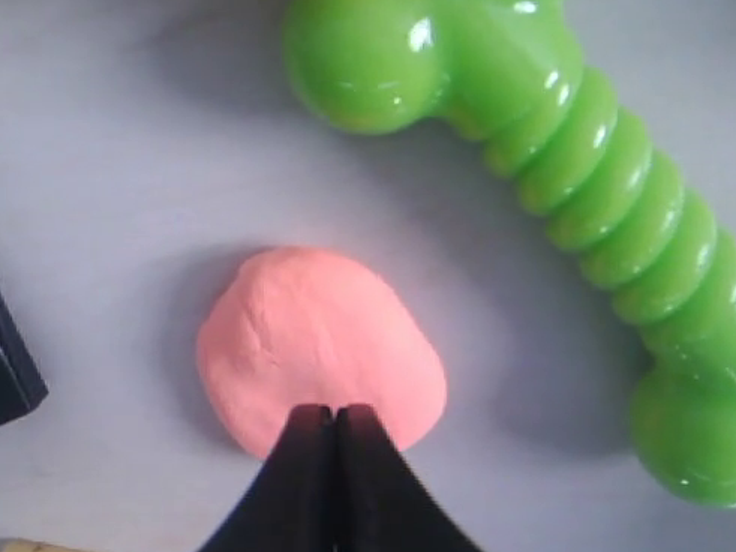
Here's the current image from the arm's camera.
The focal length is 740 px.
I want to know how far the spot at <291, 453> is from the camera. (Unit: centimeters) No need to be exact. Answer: That's 10 cm.
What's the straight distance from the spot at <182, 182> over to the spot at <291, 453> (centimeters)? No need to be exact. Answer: Looks like 8 cm.
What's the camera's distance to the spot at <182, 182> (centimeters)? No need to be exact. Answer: About 15 cm.
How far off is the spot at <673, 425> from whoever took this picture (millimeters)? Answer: Maybe 153 mm.
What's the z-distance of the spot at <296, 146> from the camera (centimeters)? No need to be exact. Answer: Roughly 15 cm.
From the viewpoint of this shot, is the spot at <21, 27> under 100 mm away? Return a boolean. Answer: false
